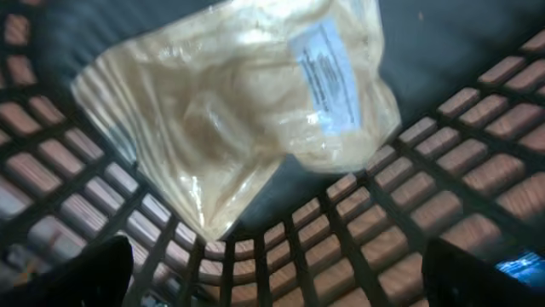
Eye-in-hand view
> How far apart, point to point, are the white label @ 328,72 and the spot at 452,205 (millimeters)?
About 108 millimeters
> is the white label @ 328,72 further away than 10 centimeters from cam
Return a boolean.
True
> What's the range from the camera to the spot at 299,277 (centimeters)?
About 18.6 centimeters
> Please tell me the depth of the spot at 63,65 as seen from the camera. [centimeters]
About 19.9 centimeters
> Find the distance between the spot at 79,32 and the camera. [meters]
About 0.195 meters
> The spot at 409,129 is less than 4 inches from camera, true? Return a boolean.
False
